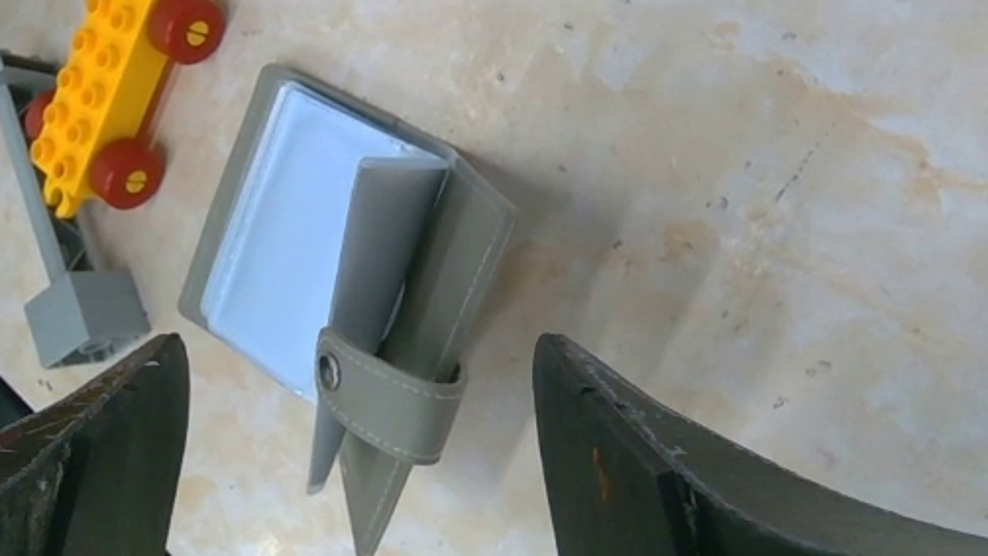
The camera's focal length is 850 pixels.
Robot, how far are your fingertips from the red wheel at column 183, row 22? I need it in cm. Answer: 20.6 cm
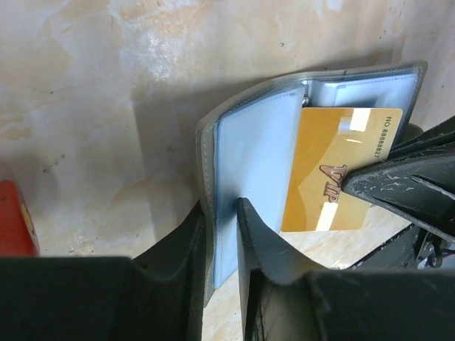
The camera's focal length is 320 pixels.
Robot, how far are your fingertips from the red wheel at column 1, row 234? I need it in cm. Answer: 8.8 cm
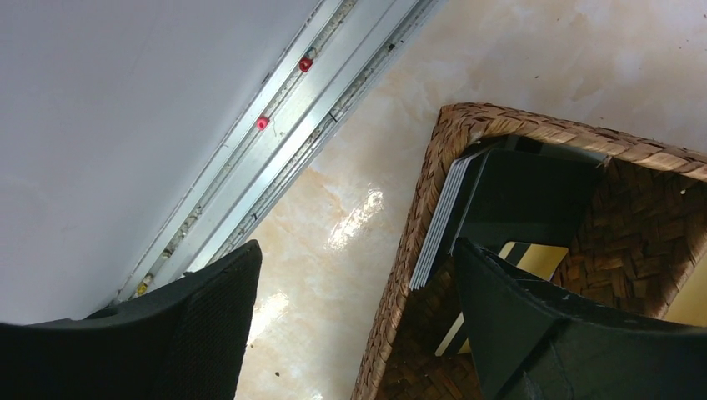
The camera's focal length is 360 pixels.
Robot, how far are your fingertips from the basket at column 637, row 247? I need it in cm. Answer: 11.8 cm
